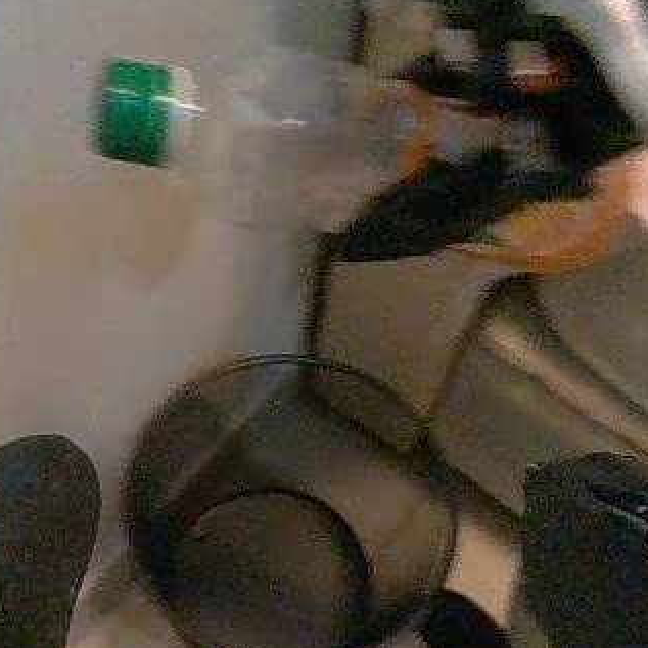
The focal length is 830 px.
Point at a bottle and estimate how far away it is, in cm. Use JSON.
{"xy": [303, 133], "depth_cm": 27.2}
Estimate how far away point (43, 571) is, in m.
0.081
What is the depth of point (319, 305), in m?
0.808
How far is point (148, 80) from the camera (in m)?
0.245
